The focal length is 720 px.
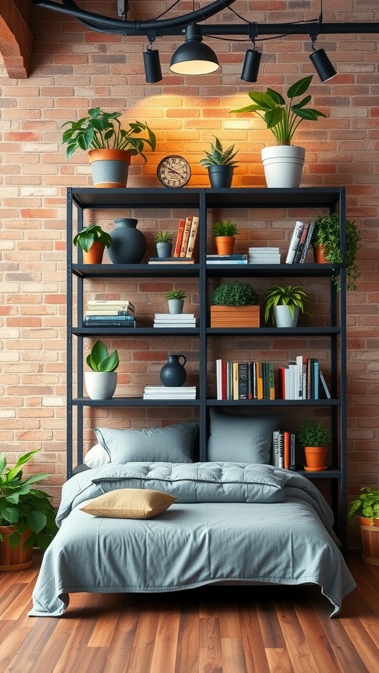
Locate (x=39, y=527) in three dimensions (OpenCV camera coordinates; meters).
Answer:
(-0.83, 1.06, 4.01)

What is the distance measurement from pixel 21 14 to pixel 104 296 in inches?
68.3

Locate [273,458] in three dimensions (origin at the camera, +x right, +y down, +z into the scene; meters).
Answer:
(0.50, 0.73, 4.29)

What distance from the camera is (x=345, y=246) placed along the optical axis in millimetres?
4227

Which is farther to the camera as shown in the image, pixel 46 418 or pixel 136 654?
pixel 46 418

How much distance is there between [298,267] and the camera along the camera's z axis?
13.8ft

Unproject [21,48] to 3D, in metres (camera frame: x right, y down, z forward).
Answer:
(-1.00, -1.71, 4.27)

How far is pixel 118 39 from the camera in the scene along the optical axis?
4.60m

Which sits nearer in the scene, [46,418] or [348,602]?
[348,602]

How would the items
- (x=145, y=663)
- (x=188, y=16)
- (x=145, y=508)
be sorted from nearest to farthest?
1. (x=145, y=663)
2. (x=145, y=508)
3. (x=188, y=16)

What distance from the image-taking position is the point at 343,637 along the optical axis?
294 centimetres

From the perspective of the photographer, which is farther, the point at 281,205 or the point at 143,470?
the point at 281,205

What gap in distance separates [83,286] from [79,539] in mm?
1865

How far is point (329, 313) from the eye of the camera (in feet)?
15.0

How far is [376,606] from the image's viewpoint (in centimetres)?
337

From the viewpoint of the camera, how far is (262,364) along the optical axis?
4281 mm

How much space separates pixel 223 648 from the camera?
285cm

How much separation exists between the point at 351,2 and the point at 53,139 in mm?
2075

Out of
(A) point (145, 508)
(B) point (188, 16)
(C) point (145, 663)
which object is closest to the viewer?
(C) point (145, 663)

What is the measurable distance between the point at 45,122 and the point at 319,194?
1.80 meters

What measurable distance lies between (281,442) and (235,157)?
5.97 ft

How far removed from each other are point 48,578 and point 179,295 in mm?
1866

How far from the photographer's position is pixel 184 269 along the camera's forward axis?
169 inches
